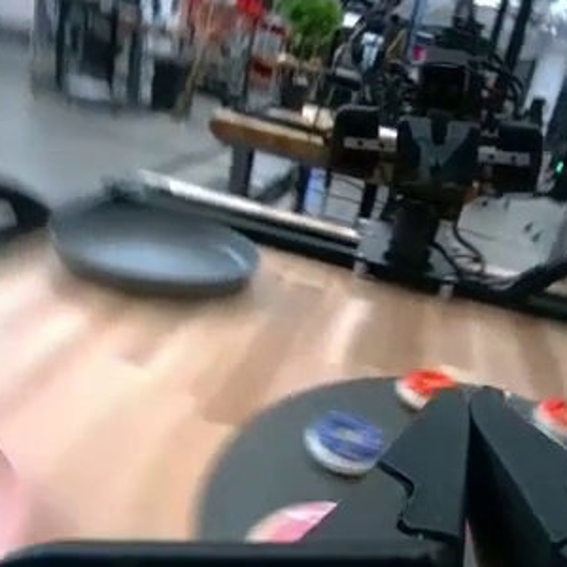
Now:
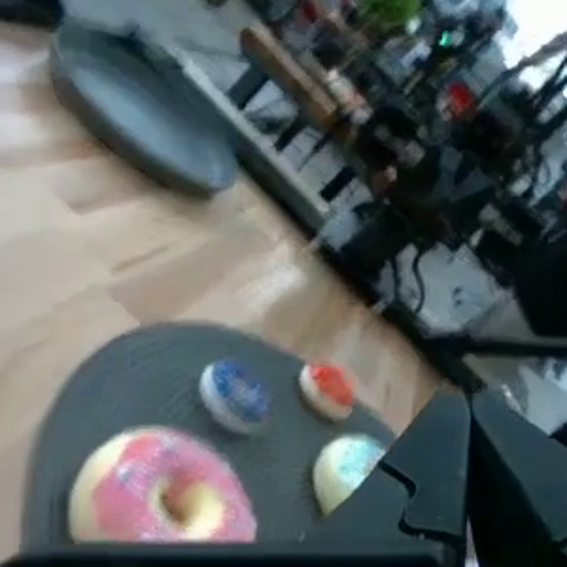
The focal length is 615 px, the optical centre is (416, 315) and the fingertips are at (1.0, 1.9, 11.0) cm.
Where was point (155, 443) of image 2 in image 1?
[285, 521]
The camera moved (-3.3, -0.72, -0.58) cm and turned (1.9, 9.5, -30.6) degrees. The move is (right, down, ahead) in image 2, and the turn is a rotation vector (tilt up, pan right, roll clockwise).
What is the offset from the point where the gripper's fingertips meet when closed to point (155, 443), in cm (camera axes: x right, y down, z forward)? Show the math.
Same point in image 1: (285, 521)
Lens distortion: small
Without the rotation = (285, 521) rotated by (-1.9, -9.5, 30.6) degrees = (75, 426)
Disparity in x = 75 - 155 = -80 px
Pixels from centre = 75 - 416 = -341 px
Depth = (focal length * move right - pixels from centre * move ahead) / disparity = (615 * (-3.3) - (-341) * (-0.58)) / (-80) = (-2029.5 - 197.78) / (-80) = -2227.28 / (-80) = 27.8 cm
Right of the camera = (x - centre x) * depth / focal length = (155 - 416) * 27.8 / 615 = -11.8 cm
Down from the camera = (y - centre y) * depth / focal length = (443 - 315) * 27.8 / 615 = 5.8 cm
Offset = (right, down, depth) - fingertips = (-11.8, 5.8, 27.8) - (1.0, 1.9, 11.0) = (-12.8, 3.9, 16.8) cm
Between the fingers? no
